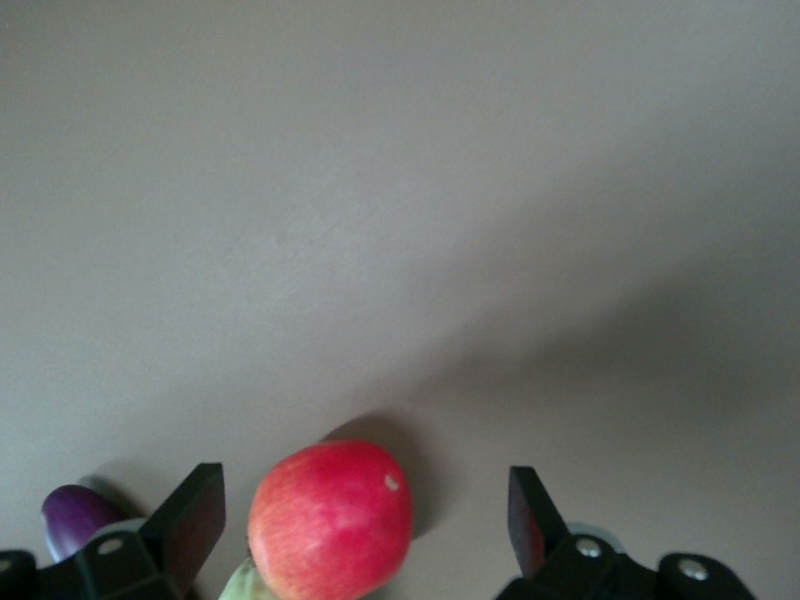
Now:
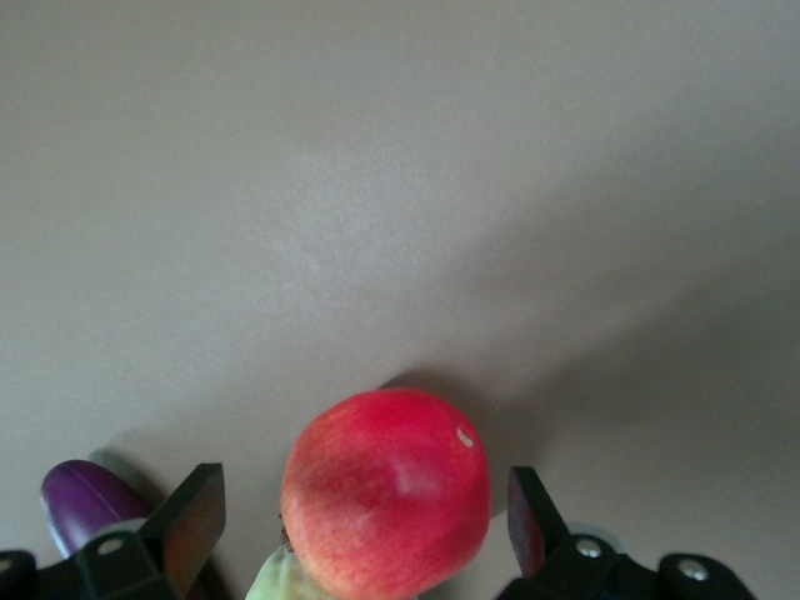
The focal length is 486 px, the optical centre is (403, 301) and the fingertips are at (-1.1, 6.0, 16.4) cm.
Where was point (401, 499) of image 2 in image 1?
[338, 533]
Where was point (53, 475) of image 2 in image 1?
[50, 499]
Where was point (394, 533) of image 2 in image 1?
[332, 558]
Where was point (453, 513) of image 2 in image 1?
[378, 542]
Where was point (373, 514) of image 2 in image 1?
[317, 544]
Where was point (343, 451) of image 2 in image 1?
[296, 496]
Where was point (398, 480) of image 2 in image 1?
[337, 519]
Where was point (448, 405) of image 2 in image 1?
[381, 455]
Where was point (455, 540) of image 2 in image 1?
[380, 564]
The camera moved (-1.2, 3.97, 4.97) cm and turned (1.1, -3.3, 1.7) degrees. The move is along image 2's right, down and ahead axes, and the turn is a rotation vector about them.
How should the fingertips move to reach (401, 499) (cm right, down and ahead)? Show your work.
Match in image 1: (338, 533)
Lens distortion: small
Corrected for the turn = (338, 533) rotated by (-1.1, 3.3, -1.7) degrees = (373, 545)
Shift in y = 545 - 499 = 46 px
Pixels from centre = 545 - 301 = 244 px
Depth = (focal length * move down - pixels from centre * move ahead) / shift = (486 * 3.97 - 244 * 4.97) / 46 = (1929.42 - 1212.68) / 46 = 716.74 / 46 = 15.6 cm
Right of the camera = (x - centre x) * depth / focal length = (401 - 403) * 15.6 / 486 = -0.1 cm
Down from the camera = (y - centre y) * depth / focal length = (499 - 301) * 15.6 / 486 = 6.4 cm
Offset = (right, down, depth) - fingertips = (-0.1, 6.4, 15.6) - (-1.1, 6.0, 16.4) = (1.0, 0.4, -0.8) cm
Would closing now pinch that exact spot? yes
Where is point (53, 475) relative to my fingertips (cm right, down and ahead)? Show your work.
Match in image 1: (50, 499)
Lens distortion: small
Corrected for the turn = (50, 499) rotated by (-1.1, 3.3, -1.7) degrees = (94, 512)
Shift in x = 94 - 53 = 41 px
Pixels from centre = 94 - 403 = -309 px
Depth = (focal length * move right - pixels from centre * move ahead) / shift = (486 * (-1.2) - (-309) * 4.97) / 41 = (-583.2 - (-1535.73)) / 41 = 952.53 / 41 = 23.2 cm
Right of the camera ≈ -16.9 cm
Down from the camera ≈ 8.5 cm
Offset = (right, down, depth) - fingertips = (-16.9, 8.5, 23.2) - (-1.1, 6.0, 16.4) = (-15.8, 2.5, 6.8) cm
Would closing now pinch that exact spot? no
